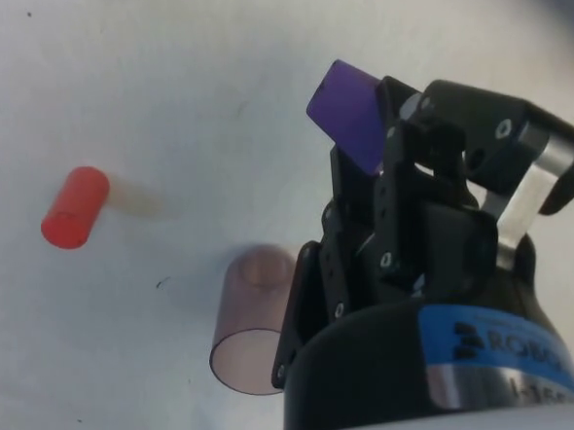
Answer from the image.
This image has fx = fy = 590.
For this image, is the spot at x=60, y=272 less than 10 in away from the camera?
no

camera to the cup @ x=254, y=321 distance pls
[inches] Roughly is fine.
15 in

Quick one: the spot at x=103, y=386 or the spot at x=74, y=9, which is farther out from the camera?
the spot at x=103, y=386

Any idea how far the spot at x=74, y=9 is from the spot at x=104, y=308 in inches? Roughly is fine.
10 in

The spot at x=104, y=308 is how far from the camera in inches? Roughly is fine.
20 in

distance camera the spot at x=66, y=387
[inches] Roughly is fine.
22 in

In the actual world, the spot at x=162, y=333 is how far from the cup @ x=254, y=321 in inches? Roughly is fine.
7 in

